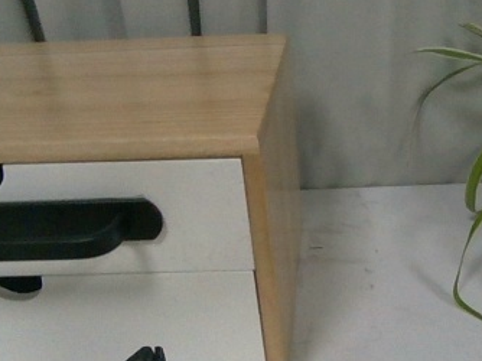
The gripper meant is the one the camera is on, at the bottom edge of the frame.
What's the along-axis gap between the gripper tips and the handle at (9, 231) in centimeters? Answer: 21.2 centimeters
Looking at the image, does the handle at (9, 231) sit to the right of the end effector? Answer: Nope
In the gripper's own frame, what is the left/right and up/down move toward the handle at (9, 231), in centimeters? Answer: Left 19.5 centimeters; down 10.5 centimeters
